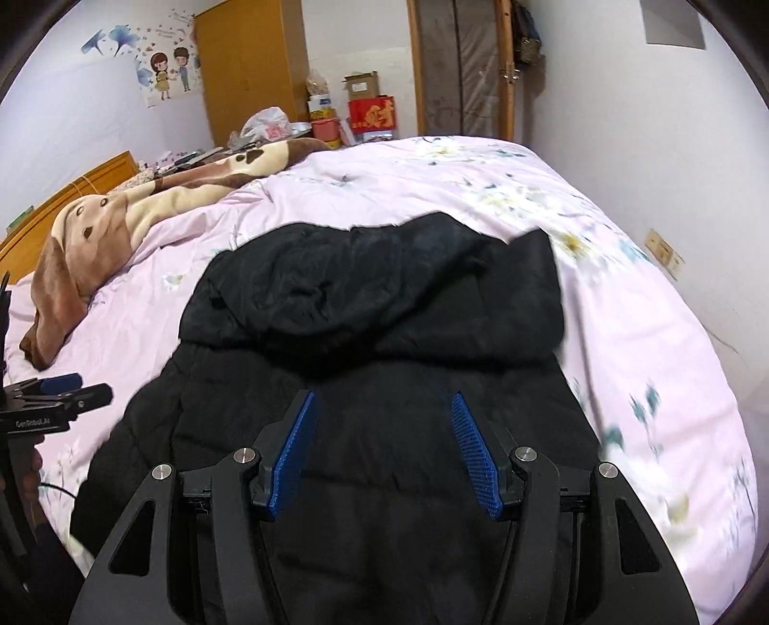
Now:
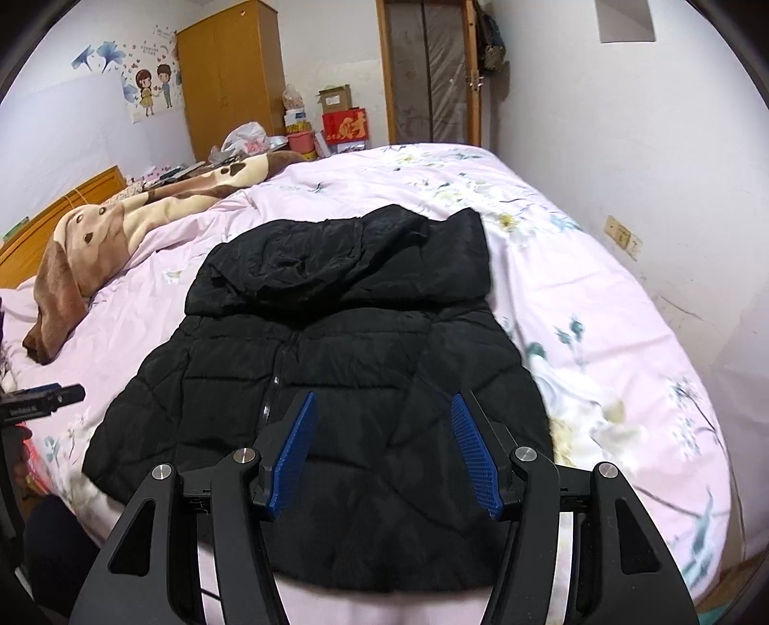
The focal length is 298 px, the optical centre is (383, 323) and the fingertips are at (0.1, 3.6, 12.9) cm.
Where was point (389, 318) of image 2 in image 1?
[438, 383]
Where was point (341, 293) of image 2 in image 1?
[374, 340]
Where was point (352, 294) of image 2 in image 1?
[390, 345]
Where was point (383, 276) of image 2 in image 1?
[432, 321]
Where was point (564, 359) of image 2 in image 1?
[638, 443]
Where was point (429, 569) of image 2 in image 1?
out of view
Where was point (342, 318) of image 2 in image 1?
[375, 377]
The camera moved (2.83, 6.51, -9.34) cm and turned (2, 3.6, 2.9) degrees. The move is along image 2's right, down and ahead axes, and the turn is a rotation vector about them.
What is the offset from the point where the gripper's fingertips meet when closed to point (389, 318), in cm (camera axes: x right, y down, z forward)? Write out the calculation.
Match in image 1: (438, 383)
Lens distortion: small
With the camera's turn undone = (438, 383) rotated by (-2, -3.6, -2.9) degrees = (422, 391)
Shift in y = 391 − 318 = 73 px
Pixels from centre = 391 − 323 = 68 px
Depth = (focal length × move down − pixels from centre × move ahead) ÷ shift = (298 × 6.51 − 68 × (-9.34)) ÷ 73 = (1939.98 − (-635.12)) ÷ 73 = 2575.1 ÷ 73 = 35.3 cm
Right of the camera = (x − centre x) × depth ÷ focal length = (389 − 383) × 35.3 ÷ 298 = 0.7 cm
Down from the camera = (y − centre y) × depth ÷ focal length = (318 − 323) × 35.3 ÷ 298 = -0.6 cm
Offset = (right, down, depth) − fingertips = (0.7, -0.6, 35.3) − (0.1, 3.6, 12.9) = (0.6, -4.2, 22.4) cm
If I closed now, would that point be between the fingertips? no
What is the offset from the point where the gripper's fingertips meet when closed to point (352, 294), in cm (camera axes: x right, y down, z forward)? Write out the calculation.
Match in image 1: (390, 345)
Lens distortion: small
With the camera's turn undone = (390, 345) rotated by (-2, -3.6, -2.9) degrees = (373, 356)
Shift in y = 356 − 294 = 62 px
Pixels from centre = 356 − 323 = 33 px
Depth = (focal length × move down − pixels from centre × move ahead) ÷ shift = (298 × 6.51 − 33 × (-9.34)) ÷ 62 = (1939.98 − (-308.22)) ÷ 62 = 2248.2 ÷ 62 = 36.3 cm
Right of the camera = (x − centre x) × depth ÷ focal length = (352 − 383) × 36.3 ÷ 298 = -3.8 cm
Down from the camera = (y − centre y) × depth ÷ focal length = (294 − 323) × 36.3 ÷ 298 = -3.5 cm
Offset = (right, down, depth) − fingertips = (-3.8, -3.5, 36.3) − (0.1, 3.6, 12.9) = (-3.9, -7.1, 23.4) cm
If I closed now, would that point be between the fingertips? no
